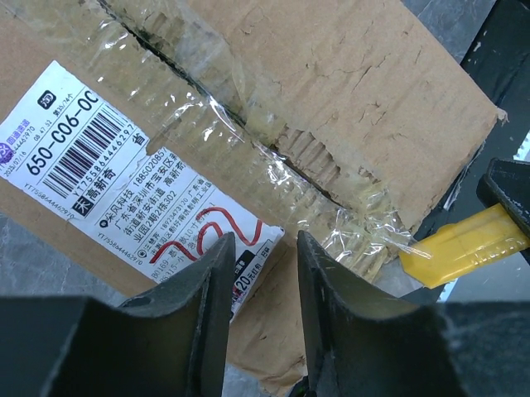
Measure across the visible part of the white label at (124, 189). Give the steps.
Real size ≈ 12.2 cm
Endpoints: (14, 108), (252, 284)
Size in pixels = sqrt((252 - 14)^2 + (284 - 108)^2) = 296 px
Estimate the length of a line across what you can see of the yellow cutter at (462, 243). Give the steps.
Real size ≈ 2.3 cm
Endpoints: (454, 224), (473, 270)
Size in pixels = sqrt((473 - 454)^2 + (270 - 224)^2) = 50 px
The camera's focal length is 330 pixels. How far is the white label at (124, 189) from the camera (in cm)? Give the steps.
Depth = focal length * real size / size in pixels = 330 * 12.2 / 296 = 13.6 cm
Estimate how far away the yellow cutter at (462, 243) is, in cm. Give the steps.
Depth = focal length * real size / size in pixels = 330 * 2.3 / 50 = 15.2 cm
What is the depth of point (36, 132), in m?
0.129
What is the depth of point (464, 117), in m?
0.163
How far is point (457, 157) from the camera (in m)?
0.163
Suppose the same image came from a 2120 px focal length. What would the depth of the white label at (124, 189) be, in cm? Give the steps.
Depth = focal length * real size / size in pixels = 2120 * 12.2 / 296 = 87.4 cm
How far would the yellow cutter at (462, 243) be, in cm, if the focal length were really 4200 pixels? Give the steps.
Depth = focal length * real size / size in pixels = 4200 * 2.3 / 50 = 193.2 cm
